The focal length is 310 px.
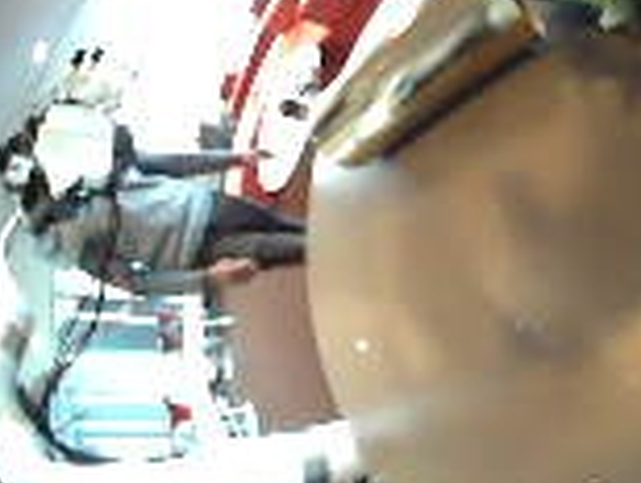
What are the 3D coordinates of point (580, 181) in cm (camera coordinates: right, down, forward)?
(18.6, -4.2, 17.1)

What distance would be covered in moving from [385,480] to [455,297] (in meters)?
0.285

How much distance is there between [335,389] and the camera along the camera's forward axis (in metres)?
0.479

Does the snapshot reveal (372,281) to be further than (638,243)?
Yes

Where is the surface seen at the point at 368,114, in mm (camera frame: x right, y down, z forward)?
(47, -137, 320)

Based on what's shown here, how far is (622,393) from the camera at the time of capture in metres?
0.134

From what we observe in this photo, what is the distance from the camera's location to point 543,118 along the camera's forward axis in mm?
198

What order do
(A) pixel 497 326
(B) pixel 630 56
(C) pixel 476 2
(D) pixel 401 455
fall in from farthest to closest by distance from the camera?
1. (D) pixel 401 455
2. (A) pixel 497 326
3. (C) pixel 476 2
4. (B) pixel 630 56

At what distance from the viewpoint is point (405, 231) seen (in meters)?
0.352

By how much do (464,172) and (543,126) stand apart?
3.58 inches

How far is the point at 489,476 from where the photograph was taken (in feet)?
0.736

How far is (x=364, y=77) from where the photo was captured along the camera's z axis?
0.297 meters

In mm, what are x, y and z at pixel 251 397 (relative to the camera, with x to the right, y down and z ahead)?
(-855, 1768, 3499)

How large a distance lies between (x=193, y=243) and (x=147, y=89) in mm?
4049

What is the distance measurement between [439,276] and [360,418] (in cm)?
25.4

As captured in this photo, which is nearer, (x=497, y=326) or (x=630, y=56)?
(x=630, y=56)

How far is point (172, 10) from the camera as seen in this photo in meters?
3.596

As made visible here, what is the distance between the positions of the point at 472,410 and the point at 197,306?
4.802 metres

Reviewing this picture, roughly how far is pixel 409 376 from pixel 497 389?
0.116 metres

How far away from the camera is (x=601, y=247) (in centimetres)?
15.7

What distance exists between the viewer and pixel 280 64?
2229 mm

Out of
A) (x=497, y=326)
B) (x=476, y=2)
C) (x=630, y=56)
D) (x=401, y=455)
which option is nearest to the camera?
(x=630, y=56)

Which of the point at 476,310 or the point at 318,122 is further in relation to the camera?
the point at 318,122
